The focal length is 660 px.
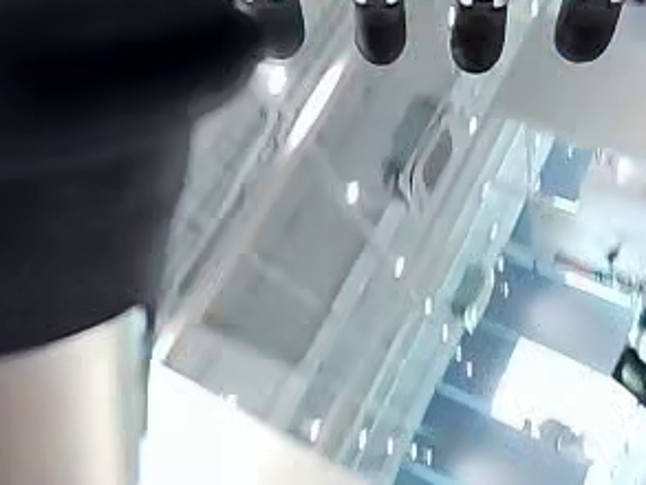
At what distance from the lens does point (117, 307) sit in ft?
0.234

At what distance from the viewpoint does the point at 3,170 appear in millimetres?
57

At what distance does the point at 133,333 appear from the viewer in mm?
76

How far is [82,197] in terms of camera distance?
0.201ft

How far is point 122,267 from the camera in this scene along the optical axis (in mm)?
68

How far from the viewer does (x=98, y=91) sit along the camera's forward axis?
2.19 inches

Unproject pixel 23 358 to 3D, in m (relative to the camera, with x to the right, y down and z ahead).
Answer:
(-0.029, 0.011, 0.069)

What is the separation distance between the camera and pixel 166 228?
0.233 ft

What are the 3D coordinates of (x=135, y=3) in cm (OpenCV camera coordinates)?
(-1.5, -1.9, 5.4)

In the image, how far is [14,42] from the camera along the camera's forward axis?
0.051 metres

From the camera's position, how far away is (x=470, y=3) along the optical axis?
0.164 m

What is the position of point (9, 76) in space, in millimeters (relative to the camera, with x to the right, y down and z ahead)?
(-24, -13, 52)
